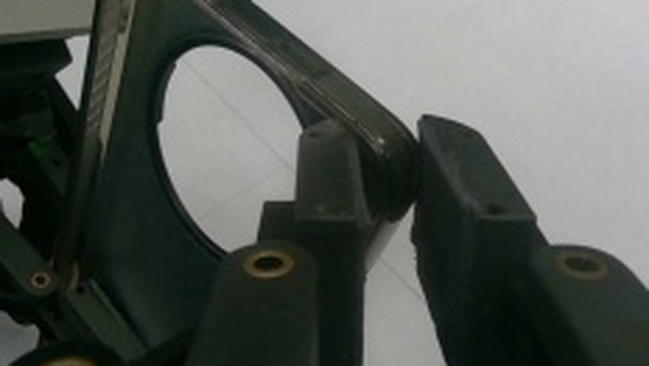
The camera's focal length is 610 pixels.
Find the distance between the point at 440,163 and the camera.
A. 9.0cm
B. 17.1cm
Answer:
A. 9.0cm
Depth to the point at 283,283, please.
A. 12.7cm
B. 24.0cm
C. 6.7cm
Answer:
C. 6.7cm
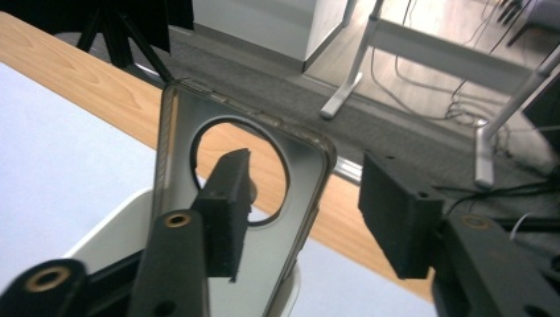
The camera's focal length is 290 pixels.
Find the distance between the point at 469,62 and the camera.
A. 82.1cm
B. 132.8cm
C. 50.8cm
D. 214.6cm
Answer:
B. 132.8cm
Depth to the point at 281,221, please.
A. 24.1cm
B. 13.0cm
Answer:
B. 13.0cm
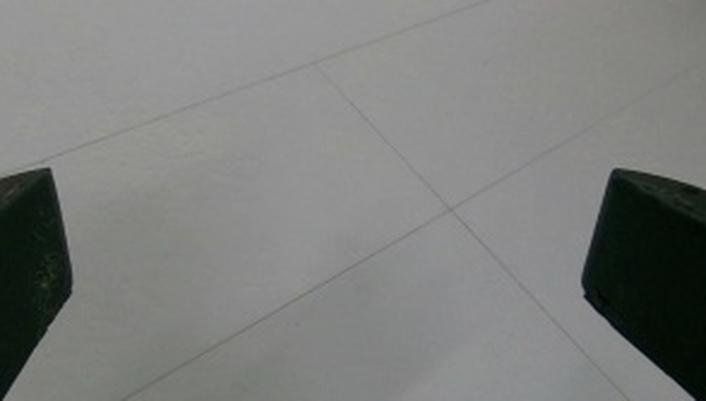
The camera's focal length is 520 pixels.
Find the distance between the point at 111,140 and the camera.
A. 19.1cm
B. 5.7cm
C. 34.7cm
D. 10.5cm
Answer:
A. 19.1cm
Depth to the point at 13,289, please.
A. 0.9cm
B. 6.9cm
C. 1.7cm
D. 3.5cm
Answer:
B. 6.9cm
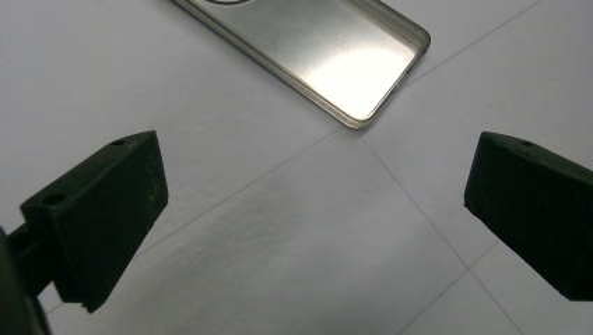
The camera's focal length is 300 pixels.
Find the distance between the point at 120,197 and the camera.
A. 1.5cm
B. 0.7cm
C. 3.2cm
D. 6.8cm
Answer:
D. 6.8cm
Depth to the point at 512,133, please.
A. 10.4cm
B. 17.1cm
Answer:
B. 17.1cm
